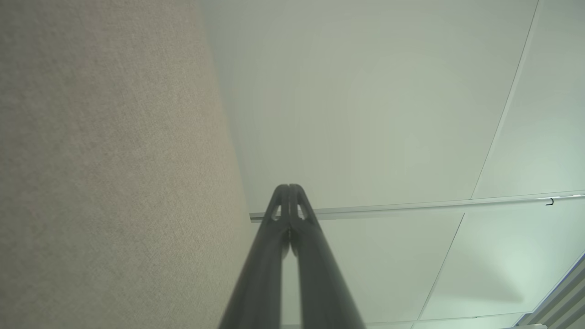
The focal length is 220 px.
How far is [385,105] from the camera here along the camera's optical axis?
71.4cm

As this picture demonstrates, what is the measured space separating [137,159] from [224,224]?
0.208 meters

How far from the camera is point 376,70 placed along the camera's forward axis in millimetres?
658

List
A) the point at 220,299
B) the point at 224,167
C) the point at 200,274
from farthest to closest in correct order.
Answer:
1. the point at 224,167
2. the point at 220,299
3. the point at 200,274

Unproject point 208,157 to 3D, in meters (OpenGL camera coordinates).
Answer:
(-0.129, 0.025, -0.336)

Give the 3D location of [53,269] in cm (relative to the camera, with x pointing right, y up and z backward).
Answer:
(-14.6, -5.8, -12.7)

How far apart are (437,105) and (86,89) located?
82.7cm

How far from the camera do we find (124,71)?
0.182 metres

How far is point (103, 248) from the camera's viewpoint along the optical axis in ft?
0.520

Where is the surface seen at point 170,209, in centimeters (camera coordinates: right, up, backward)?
(-13.0, -3.7, -23.4)

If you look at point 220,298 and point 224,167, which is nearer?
point 220,298

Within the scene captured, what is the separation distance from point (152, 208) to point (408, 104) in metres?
0.745

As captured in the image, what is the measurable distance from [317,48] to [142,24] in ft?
1.663

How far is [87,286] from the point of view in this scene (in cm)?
14.7

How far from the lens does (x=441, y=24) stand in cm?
59.0

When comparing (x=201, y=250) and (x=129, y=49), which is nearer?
(x=129, y=49)

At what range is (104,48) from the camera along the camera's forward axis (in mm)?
162

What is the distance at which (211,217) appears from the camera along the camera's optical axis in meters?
0.329

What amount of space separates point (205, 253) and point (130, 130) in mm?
189

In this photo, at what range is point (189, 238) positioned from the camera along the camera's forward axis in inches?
10.55

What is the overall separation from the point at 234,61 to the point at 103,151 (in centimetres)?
60.9

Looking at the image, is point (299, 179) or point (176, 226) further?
point (299, 179)

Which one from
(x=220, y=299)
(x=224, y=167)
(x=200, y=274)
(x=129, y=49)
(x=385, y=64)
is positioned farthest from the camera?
(x=385, y=64)
